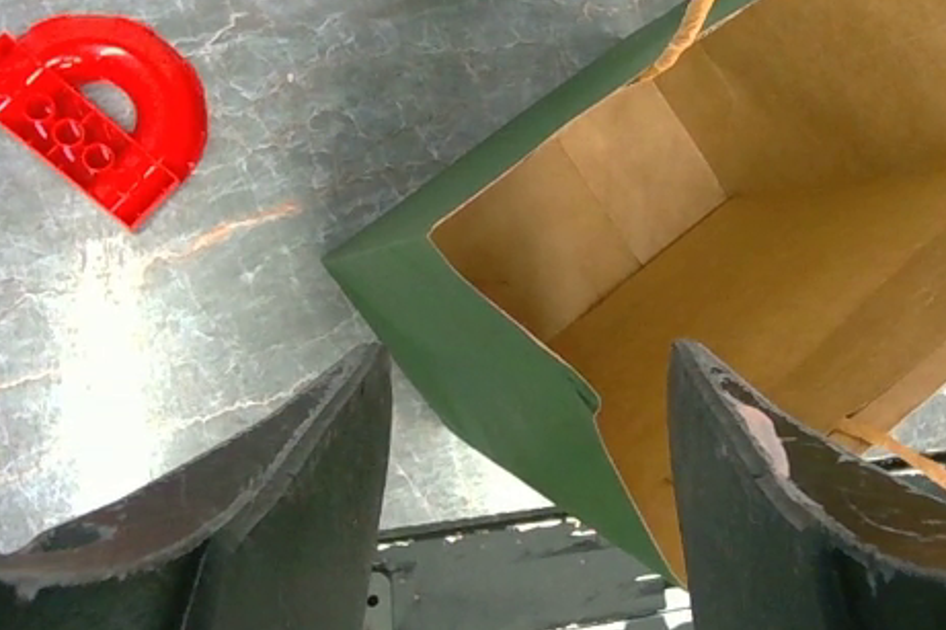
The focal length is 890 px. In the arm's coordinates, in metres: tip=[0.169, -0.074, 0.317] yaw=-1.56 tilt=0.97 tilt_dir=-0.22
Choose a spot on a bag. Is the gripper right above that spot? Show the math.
Bag: at (563, 263)
Going straight down, the gripper lands at: (337, 316)
Gap right in the image ~ 0.121 m
Gap up in the image ~ 0.027 m
Image right, in the arm's axes = (cos(yaw), sin(yaw)) = (cos(-1.56), sin(-1.56)) = (0.011, -1.000)
Image up, in the arm's axes = (-sin(yaw), cos(yaw)) = (1.000, 0.011)
Move = gap right * image right + gap up * image up = 0.121 * (0.011, -1.000) + 0.027 * (1.000, 0.011) = (0.028, -0.121) m
Goal = tip + move = (0.169, -0.074) + (0.028, -0.121) = (0.197, -0.195) m
Length of the move = sqrt(0.028**2 + (-0.121)**2) = 0.124 m
Lined up (within 0.02 m)? 0.124 >= 0.02, so no
